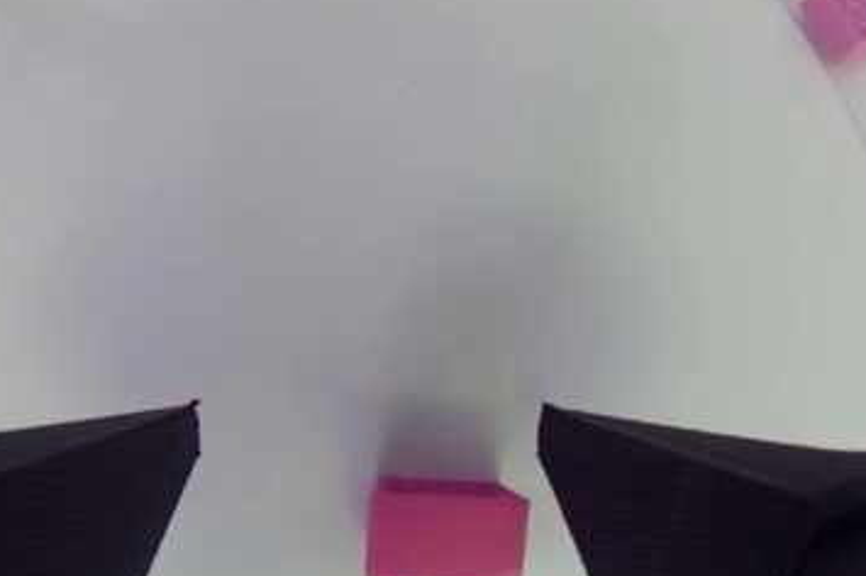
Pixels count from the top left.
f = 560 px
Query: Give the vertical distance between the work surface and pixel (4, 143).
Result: 0.0 inches
